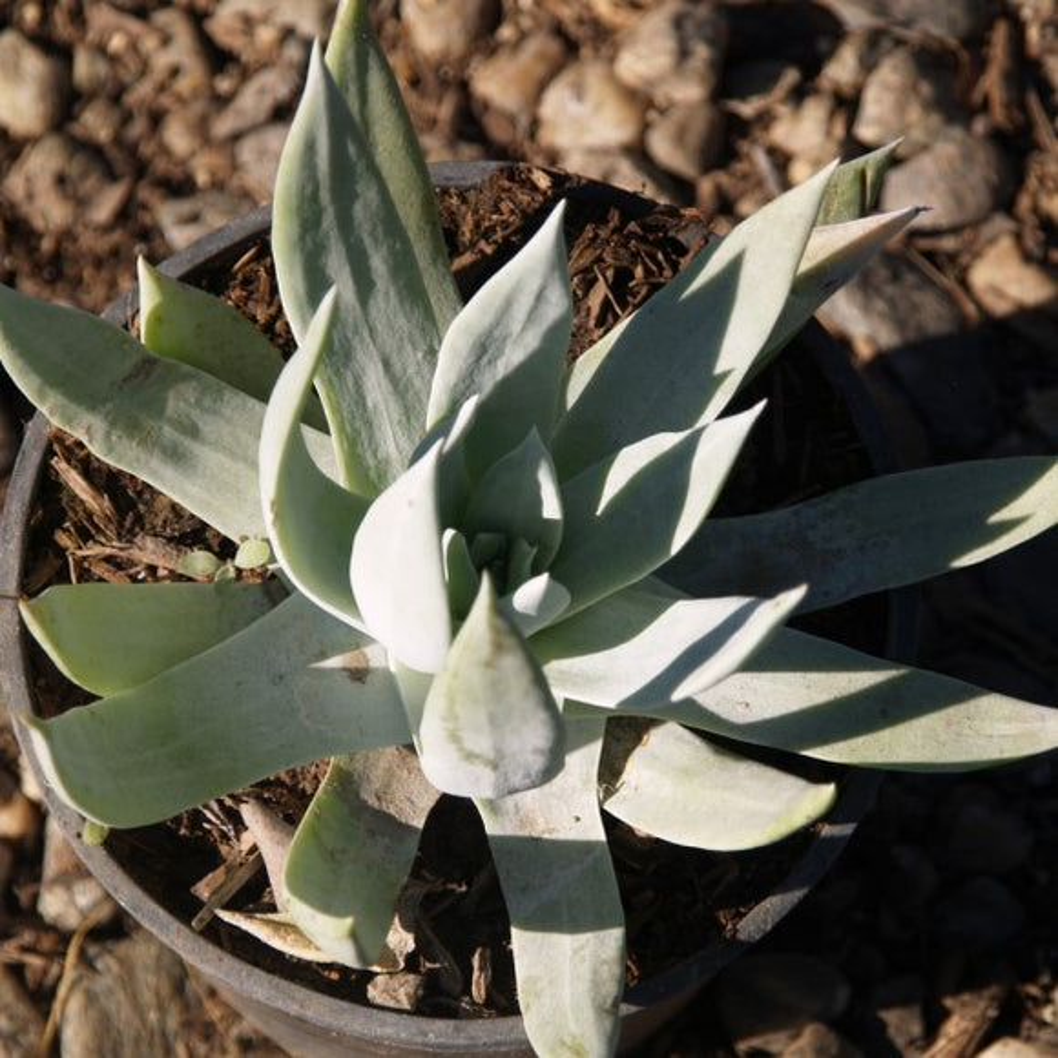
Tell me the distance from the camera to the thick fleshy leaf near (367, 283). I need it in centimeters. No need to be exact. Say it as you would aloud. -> Thirty-seven centimetres.
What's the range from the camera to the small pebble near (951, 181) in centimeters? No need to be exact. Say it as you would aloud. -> Fifty-three centimetres.
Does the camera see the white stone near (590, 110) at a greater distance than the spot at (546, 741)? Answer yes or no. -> Yes.
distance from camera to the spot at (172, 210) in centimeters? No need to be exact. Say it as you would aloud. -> Fifty-two centimetres.
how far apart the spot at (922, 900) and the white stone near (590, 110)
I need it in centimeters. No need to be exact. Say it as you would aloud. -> Twenty centimetres.
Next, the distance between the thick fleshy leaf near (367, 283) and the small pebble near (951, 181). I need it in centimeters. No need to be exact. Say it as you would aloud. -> Twenty centimetres.
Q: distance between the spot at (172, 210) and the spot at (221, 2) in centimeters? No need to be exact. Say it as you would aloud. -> Six centimetres.
